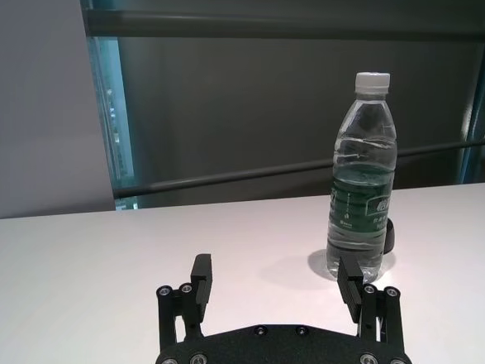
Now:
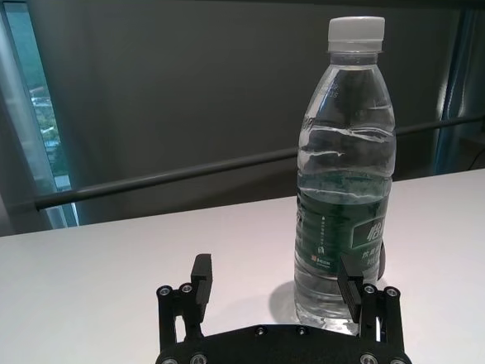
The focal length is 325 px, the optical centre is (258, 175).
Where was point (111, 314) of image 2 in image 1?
hidden
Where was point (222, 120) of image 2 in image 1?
[264, 134]
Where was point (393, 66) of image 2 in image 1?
[419, 91]
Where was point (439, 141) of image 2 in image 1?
[464, 161]
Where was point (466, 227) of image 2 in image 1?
[465, 224]
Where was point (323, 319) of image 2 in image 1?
hidden
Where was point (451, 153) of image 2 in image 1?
[476, 173]
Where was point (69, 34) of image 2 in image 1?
[147, 60]
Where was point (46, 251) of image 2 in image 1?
[143, 222]
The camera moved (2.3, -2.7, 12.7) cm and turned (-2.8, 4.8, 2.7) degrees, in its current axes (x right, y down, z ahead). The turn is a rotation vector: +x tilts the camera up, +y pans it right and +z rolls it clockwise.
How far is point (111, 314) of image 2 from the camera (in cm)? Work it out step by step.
Match in image 1: hidden, so can't triangulate
Estimated depth ≈ 27.7 cm
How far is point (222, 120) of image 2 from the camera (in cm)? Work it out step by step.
Match in image 1: (264, 134)
Lens distortion: small
Corrected for the turn = (264, 134) rotated by (2.8, -4.8, -2.7) degrees = (234, 118)
Parallax in x = 234 - 222 = 12 px
Pixels from centre = 234 - 258 = -24 px
Depth = (focal length · move right - pixels from centre · move ahead) / parallax = (325 · 2.3 - (-24) · 12.7) / 12 = (747.5 - (-304.8)) / 12 = 1052.3 / 12 = 87.7 cm
